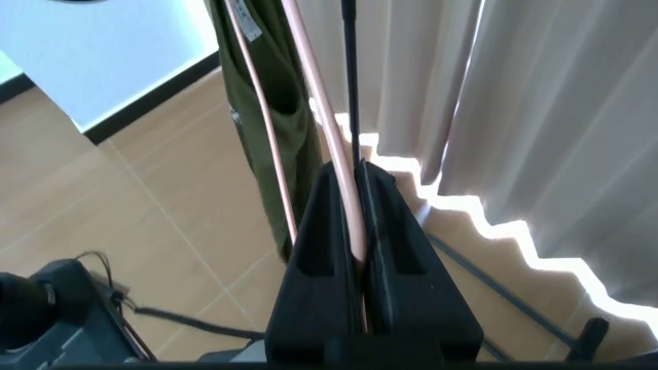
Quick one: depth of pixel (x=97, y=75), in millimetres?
1422 mm

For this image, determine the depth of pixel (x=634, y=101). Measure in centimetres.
60.0 cm

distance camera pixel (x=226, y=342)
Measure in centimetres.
99.0 cm

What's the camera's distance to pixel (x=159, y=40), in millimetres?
1530 mm

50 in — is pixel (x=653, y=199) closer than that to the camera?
Yes

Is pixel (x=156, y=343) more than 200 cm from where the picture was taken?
No

